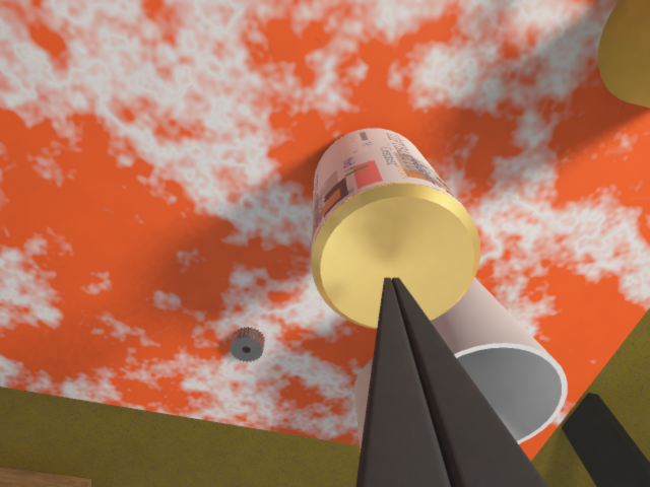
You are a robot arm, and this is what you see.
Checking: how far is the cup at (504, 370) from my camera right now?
approx. 27.9 cm

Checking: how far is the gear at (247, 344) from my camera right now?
approx. 32.2 cm

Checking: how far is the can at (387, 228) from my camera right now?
approx. 16.8 cm

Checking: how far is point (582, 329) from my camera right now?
approx. 33.5 cm

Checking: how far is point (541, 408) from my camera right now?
approx. 24.6 cm

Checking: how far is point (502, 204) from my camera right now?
approx. 28.3 cm

